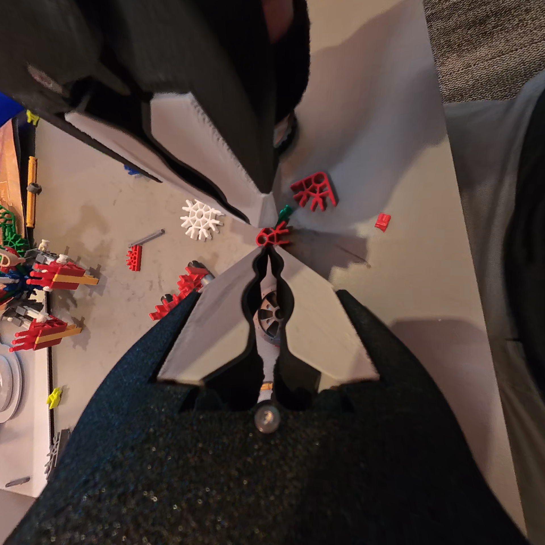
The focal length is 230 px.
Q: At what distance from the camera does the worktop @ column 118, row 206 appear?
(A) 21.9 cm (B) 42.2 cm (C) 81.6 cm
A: A
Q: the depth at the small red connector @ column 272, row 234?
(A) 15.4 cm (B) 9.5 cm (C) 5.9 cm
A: A
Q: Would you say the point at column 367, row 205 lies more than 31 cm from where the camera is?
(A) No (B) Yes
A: A
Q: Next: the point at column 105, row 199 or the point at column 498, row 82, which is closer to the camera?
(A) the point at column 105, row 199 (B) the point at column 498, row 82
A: A
